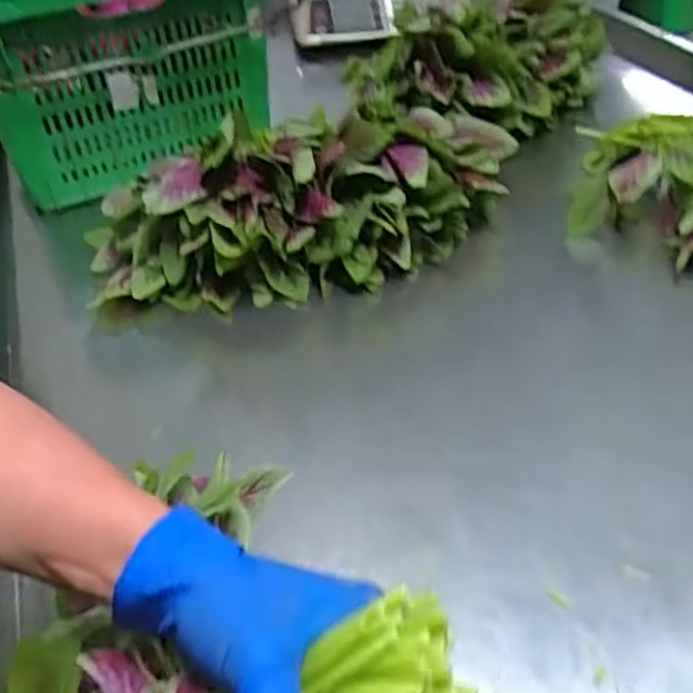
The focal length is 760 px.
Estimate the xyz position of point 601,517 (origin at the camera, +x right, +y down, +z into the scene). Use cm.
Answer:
(20.0, 13.4, 60.5)

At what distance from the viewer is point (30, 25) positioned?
82.9cm

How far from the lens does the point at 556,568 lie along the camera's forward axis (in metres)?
0.58

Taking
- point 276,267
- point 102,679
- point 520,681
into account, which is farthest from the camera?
point 276,267

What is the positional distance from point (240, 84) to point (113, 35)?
171 mm

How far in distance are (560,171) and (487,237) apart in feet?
0.65

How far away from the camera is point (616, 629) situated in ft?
1.79

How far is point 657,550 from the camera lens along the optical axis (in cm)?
58.6

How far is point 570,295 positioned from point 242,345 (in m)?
0.35

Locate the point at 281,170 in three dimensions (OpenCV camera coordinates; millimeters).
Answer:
(-68, -185, 782)

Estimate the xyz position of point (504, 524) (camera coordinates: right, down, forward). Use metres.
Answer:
(0.123, 0.138, 0.603)

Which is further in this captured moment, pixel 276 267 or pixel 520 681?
pixel 276 267

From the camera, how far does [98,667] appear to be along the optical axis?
1.133 ft

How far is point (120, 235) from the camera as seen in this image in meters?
0.86

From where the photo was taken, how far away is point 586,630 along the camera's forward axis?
545 millimetres

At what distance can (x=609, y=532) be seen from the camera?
0.60m

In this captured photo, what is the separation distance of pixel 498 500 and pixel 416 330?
0.23 m

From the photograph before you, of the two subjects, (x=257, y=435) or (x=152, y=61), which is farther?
(x=152, y=61)

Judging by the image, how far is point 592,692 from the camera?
1.688 ft

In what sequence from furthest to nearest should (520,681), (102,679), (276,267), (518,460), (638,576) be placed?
(276,267), (518,460), (638,576), (520,681), (102,679)

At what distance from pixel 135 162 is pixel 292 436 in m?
0.50

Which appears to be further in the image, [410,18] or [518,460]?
[410,18]

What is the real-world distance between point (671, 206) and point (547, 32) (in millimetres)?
347
